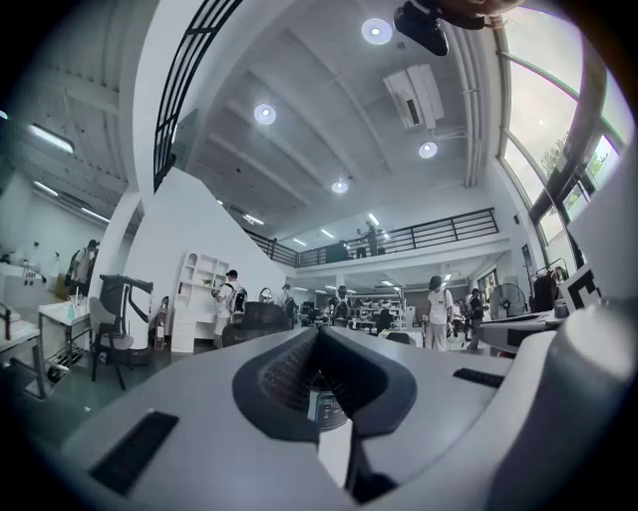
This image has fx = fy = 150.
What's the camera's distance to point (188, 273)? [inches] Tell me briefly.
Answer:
Point (188, 273) has a depth from the camera of 104 inches.
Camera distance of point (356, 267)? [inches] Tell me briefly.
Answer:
Point (356, 267) has a depth from the camera of 216 inches.
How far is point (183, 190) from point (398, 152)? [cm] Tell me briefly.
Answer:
Measured point to point, point (183, 190) and point (398, 152) are 689 centimeters apart.
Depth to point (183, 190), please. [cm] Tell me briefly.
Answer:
Relative to the camera, point (183, 190) sits at a depth of 290 centimeters.
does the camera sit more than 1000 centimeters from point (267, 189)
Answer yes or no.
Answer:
no
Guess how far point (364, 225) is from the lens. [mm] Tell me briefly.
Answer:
From where the picture was taken, point (364, 225) is about 8413 millimeters away.
